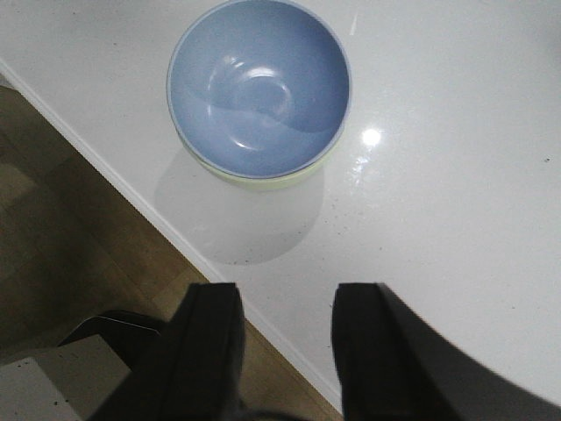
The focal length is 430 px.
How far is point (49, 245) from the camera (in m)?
1.17
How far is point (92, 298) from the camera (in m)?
1.11
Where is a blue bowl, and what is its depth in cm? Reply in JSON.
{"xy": [258, 74], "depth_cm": 37.1}
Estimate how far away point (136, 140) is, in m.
0.39
